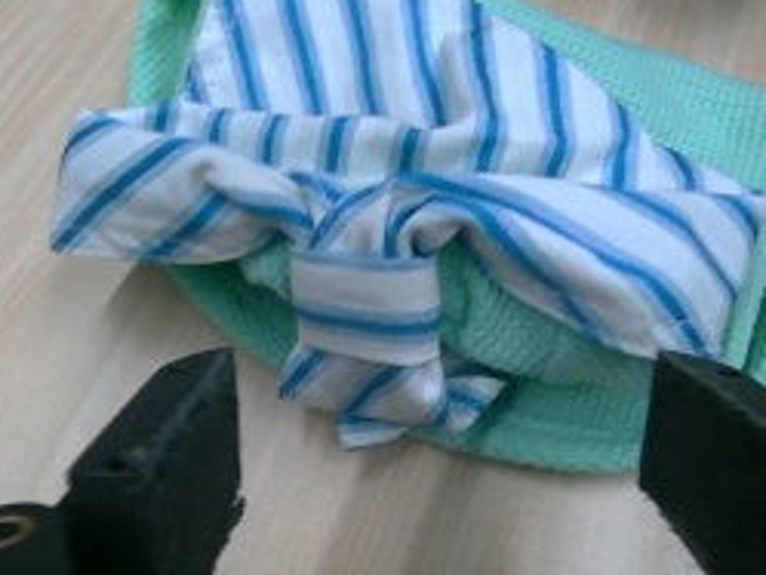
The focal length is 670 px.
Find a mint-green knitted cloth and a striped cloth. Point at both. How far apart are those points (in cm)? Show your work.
Mint-green knitted cloth: at (564, 419), depth ~ 14.5 cm
Striped cloth: at (383, 130), depth ~ 12.2 cm
Gap across the image ~ 6.8 cm
Depth gap = 14.5 - 12.2 = 2.3 cm
Total distance = sqrt(gap across the image**2 + depth gap**2) = sqrt(6.8**2 + 2.3**2) = 7.2 cm
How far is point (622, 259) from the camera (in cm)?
10.8
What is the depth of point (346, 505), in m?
0.144
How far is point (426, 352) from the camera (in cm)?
12.1
